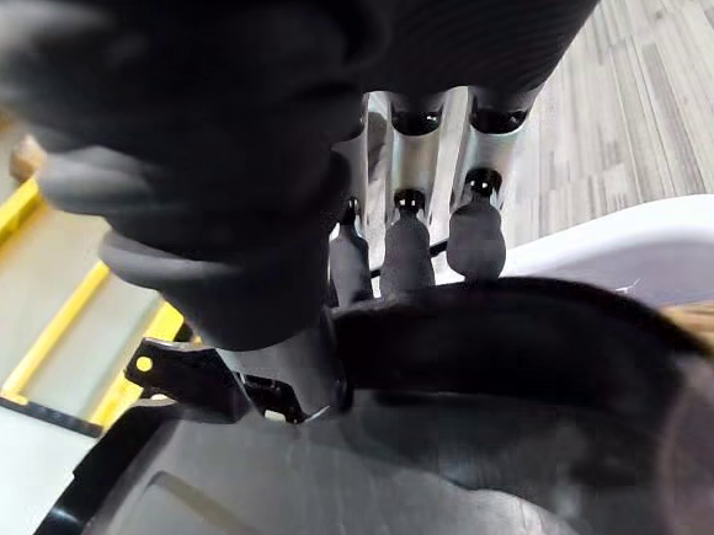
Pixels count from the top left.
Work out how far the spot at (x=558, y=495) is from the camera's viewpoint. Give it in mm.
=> About 86mm
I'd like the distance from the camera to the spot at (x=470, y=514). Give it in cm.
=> About 9cm
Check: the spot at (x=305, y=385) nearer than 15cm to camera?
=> Yep
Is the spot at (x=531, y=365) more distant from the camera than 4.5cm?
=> Yep
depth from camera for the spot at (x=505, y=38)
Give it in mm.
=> About 64mm
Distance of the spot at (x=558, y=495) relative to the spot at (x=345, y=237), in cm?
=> About 9cm
